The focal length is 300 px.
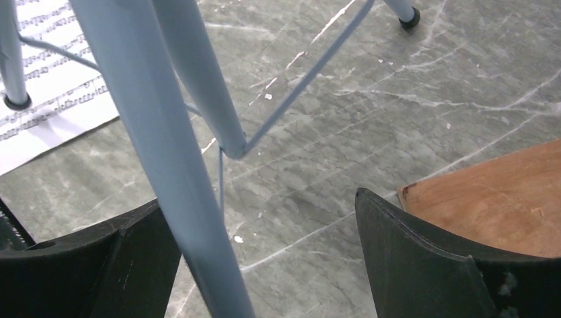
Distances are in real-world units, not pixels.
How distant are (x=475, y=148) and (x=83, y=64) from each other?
416 millimetres

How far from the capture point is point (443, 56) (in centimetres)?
30.0

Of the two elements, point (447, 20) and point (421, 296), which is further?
point (447, 20)

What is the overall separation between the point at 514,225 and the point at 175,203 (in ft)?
0.922

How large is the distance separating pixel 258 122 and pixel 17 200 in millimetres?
251

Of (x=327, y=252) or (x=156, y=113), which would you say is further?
(x=327, y=252)

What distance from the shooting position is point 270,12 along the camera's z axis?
32.7 cm

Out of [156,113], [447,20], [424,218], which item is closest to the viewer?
[156,113]

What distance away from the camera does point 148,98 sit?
0.225ft

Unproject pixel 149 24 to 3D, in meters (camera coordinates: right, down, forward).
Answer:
(-0.029, -0.030, 0.065)

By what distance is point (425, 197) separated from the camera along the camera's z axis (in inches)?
9.98

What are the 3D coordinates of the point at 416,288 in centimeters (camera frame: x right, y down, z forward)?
(3.8, 3.6, 8.1)

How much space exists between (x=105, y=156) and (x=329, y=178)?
0.733ft

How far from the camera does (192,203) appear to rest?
0.083 meters

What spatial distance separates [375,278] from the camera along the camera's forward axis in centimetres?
11.7

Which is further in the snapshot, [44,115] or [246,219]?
[44,115]

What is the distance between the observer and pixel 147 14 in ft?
0.211

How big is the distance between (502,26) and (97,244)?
397mm

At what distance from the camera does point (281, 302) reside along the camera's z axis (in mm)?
252

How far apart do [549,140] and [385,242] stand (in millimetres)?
277

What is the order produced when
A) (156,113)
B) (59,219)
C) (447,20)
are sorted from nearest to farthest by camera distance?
(156,113) < (59,219) < (447,20)

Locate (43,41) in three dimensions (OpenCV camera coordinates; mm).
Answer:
(-270, -134, 336)

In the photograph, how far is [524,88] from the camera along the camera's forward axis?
28.5 cm
